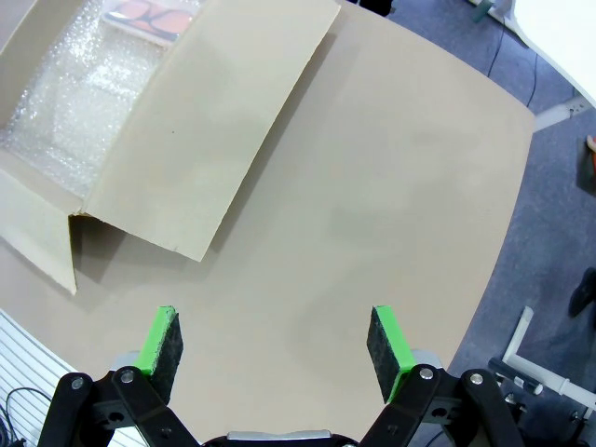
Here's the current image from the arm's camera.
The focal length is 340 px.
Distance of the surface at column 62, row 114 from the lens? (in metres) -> About 0.344m from the camera.
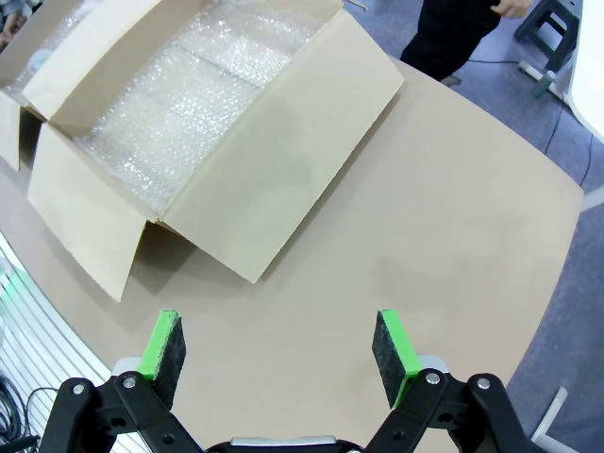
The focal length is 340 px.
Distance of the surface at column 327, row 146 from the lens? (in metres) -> About 0.368m from the camera.
